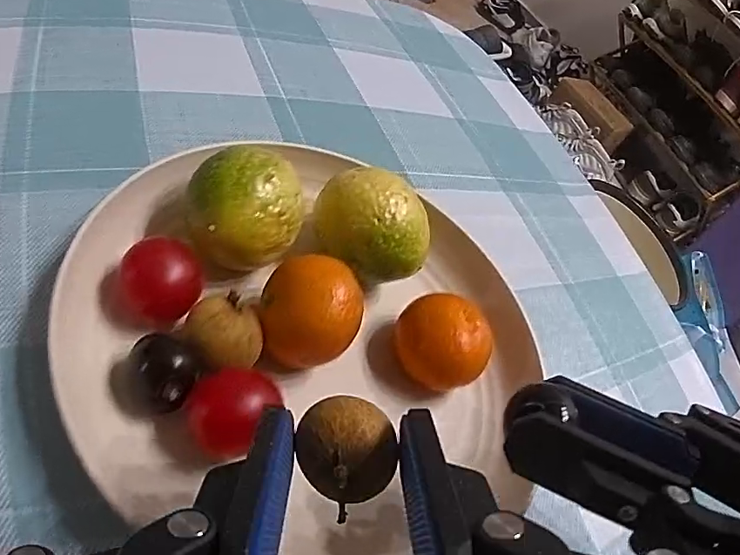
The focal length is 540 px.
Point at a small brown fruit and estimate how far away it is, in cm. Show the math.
Location: (343, 443)
Opposite edges: (307, 478), (389, 420)
Apparent size = sqrt((389 - 307)^2 + (478 - 420)^2) = 100 px
Real size ≈ 2.4 cm
Depth = focal length * real size / apparent size = 540 * 2.4 / 100 = 13.0 cm
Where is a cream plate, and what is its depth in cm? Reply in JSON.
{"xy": [144, 467], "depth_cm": 18.0}
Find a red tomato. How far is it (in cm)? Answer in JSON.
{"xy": [227, 404], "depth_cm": 18.1}
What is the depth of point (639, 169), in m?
1.759
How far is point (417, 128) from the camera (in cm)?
40.8
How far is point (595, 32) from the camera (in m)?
2.122
